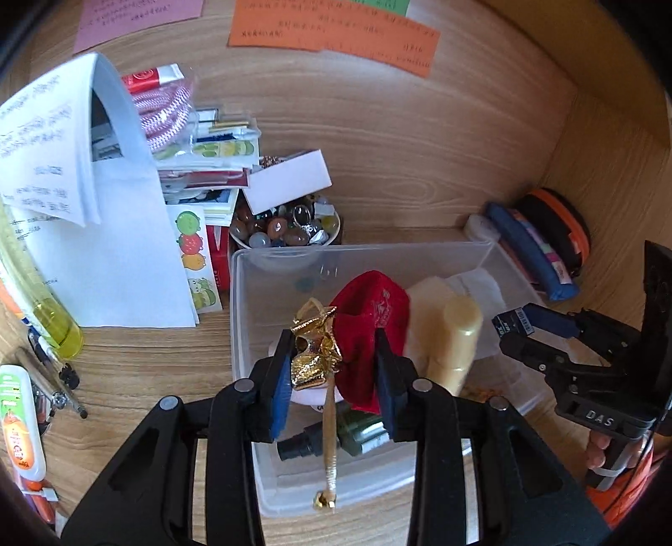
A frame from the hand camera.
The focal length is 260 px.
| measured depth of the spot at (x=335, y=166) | 27.6 centimetres |
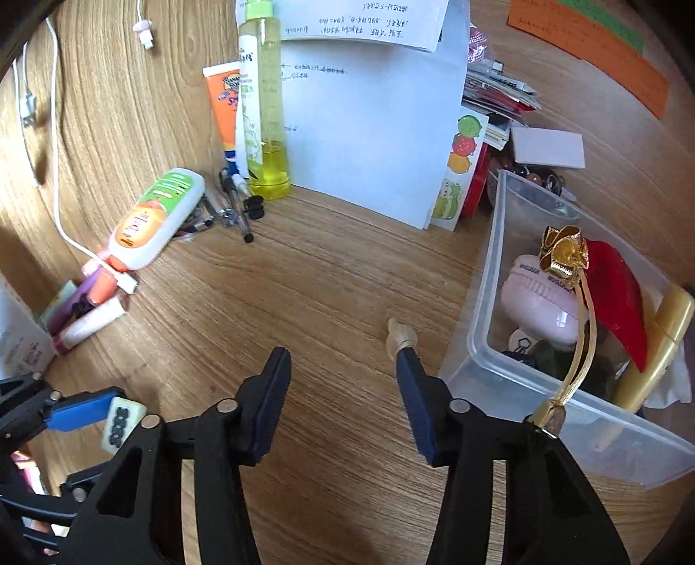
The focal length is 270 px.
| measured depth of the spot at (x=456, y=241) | 21.4 centimetres |
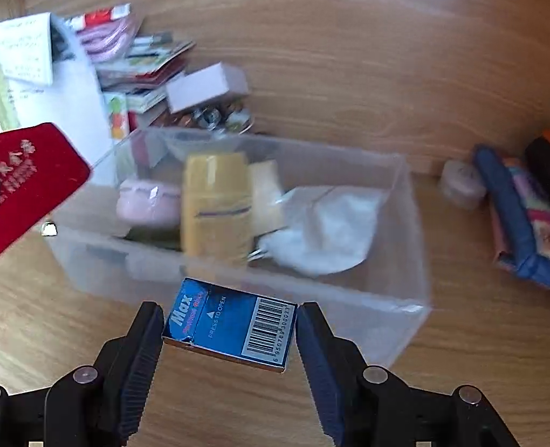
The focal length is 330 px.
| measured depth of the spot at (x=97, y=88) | 28.3 centimetres |
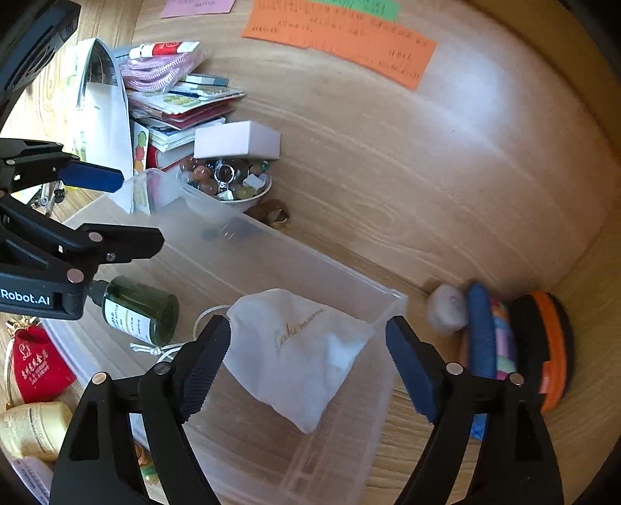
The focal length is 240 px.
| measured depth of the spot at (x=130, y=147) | 18.1 centimetres |
